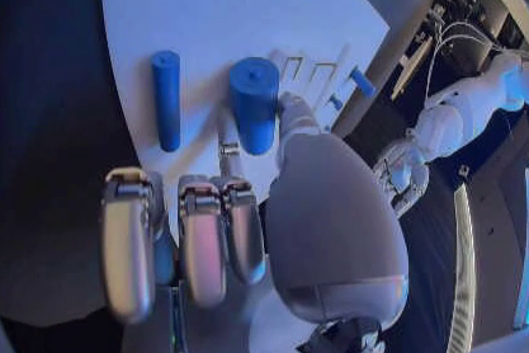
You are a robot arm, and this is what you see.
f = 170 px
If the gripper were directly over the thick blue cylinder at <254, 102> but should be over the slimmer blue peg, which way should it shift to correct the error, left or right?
Left
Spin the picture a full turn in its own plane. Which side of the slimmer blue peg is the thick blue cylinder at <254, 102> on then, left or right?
Right
